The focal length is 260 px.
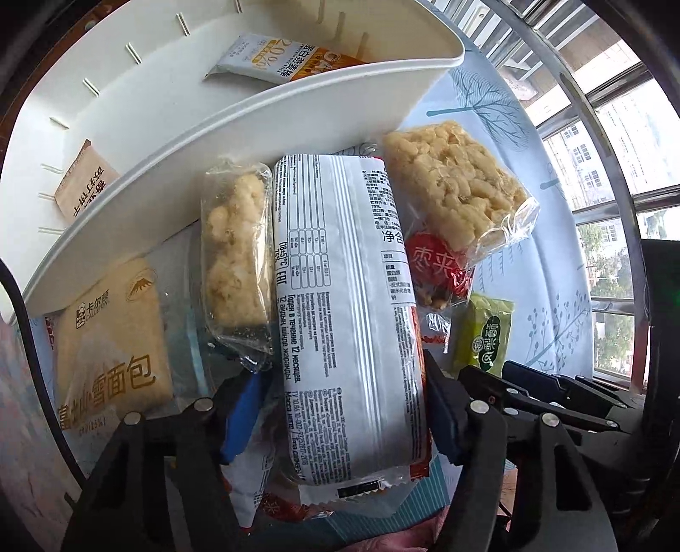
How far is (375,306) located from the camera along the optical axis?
9.9 cm

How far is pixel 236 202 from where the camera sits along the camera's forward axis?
10.1 cm

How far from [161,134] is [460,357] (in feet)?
0.922

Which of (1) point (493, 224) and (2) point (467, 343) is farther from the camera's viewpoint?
(2) point (467, 343)

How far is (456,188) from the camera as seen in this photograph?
11.6 cm

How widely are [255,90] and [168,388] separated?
20.5 cm

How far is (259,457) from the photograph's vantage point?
0.109 m

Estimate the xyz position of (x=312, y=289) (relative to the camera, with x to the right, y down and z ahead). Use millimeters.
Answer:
(-10, 1, 99)

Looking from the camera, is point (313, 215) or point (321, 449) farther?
point (313, 215)

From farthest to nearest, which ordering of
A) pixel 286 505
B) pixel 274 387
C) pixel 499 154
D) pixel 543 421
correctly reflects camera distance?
pixel 499 154 > pixel 286 505 > pixel 274 387 > pixel 543 421

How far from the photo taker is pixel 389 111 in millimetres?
119

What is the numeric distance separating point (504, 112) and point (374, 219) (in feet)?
0.690

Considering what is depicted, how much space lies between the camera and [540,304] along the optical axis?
17.9 cm

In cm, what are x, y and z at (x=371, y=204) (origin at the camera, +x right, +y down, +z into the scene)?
(1.5, -3.8, 11.4)

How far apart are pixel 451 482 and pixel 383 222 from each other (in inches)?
9.38

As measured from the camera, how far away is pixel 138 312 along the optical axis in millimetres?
109

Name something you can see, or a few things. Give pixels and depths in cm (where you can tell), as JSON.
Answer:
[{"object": "oat bar", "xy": [272, 60]}, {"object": "beige bread packet", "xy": [111, 336]}, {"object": "white organizer box", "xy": [238, 132], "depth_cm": 8.4}, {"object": "long white biscuit pack", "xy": [344, 306], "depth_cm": 9.8}, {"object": "brown sachet", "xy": [85, 187]}]

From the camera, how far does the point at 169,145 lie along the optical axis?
68 mm
